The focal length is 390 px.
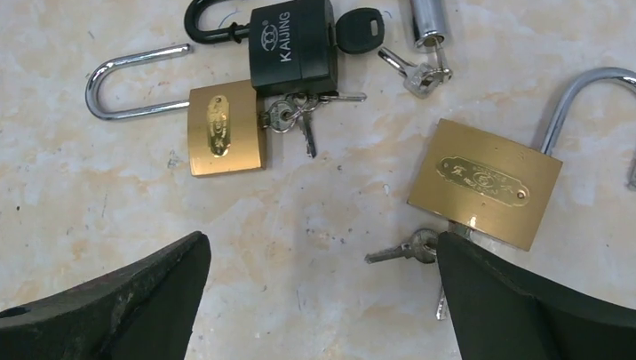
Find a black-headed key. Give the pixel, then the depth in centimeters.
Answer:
(359,32), 21.7 centimeters

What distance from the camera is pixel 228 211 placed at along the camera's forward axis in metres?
0.24

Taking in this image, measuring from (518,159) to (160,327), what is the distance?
178 mm

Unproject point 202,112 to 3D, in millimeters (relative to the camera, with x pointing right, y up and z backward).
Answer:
(-69, 41, -236)

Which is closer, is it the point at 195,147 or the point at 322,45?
the point at 322,45

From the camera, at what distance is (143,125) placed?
26.3cm

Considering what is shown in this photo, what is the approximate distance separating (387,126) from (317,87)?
47 mm

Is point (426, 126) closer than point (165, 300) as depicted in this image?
No

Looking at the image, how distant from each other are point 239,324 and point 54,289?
0.13 metres

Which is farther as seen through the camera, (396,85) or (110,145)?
(110,145)

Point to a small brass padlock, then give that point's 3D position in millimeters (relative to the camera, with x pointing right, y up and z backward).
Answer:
(224,129), at (-55, 30, -231)

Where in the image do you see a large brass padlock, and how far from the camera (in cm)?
(483, 183), 19.5 cm

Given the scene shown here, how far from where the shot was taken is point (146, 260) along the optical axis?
0.11m

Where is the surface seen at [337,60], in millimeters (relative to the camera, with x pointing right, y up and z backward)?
(12, 72, -232)

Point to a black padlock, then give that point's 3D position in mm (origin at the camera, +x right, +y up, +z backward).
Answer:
(293, 42), at (-13, 77, -218)

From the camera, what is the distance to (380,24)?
0.22 meters

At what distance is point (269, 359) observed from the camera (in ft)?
0.73

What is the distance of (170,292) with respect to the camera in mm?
114

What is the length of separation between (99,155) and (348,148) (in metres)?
0.17

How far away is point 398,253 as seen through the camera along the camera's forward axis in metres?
0.21

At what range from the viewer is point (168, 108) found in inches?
10.21
